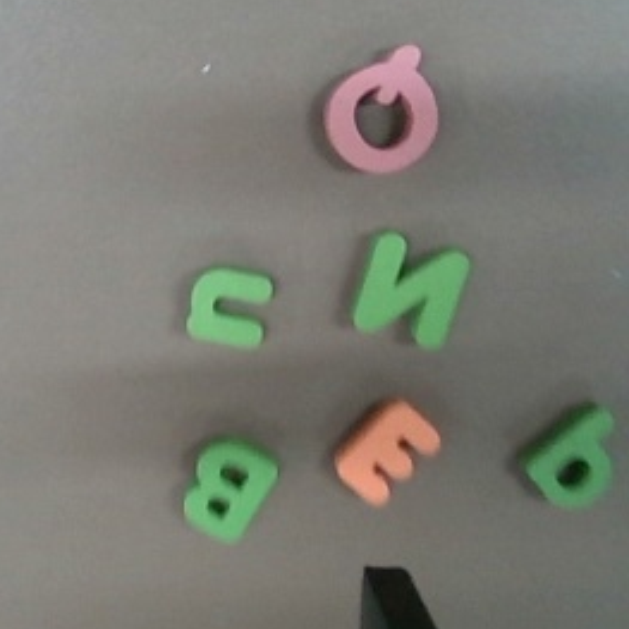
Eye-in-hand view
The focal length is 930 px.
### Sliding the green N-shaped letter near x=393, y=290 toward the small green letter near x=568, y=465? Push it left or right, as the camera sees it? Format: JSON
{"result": "right"}

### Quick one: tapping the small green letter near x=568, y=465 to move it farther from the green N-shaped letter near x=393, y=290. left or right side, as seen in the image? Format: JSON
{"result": "left"}

